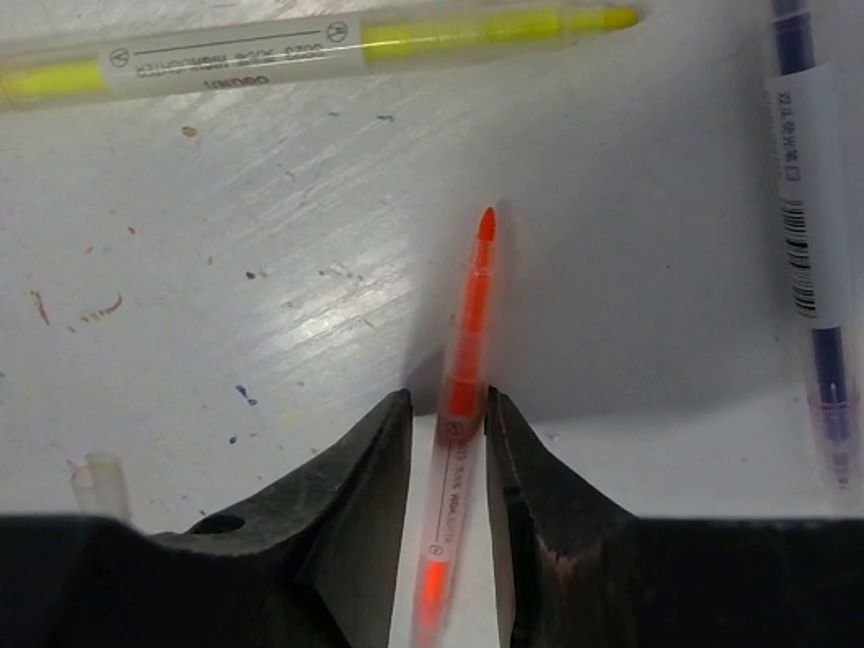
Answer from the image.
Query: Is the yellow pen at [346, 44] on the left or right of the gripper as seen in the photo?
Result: Left, judging by the image.
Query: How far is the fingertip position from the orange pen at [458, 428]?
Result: 0.006 m away.
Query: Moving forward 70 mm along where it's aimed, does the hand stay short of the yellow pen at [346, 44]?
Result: Nope
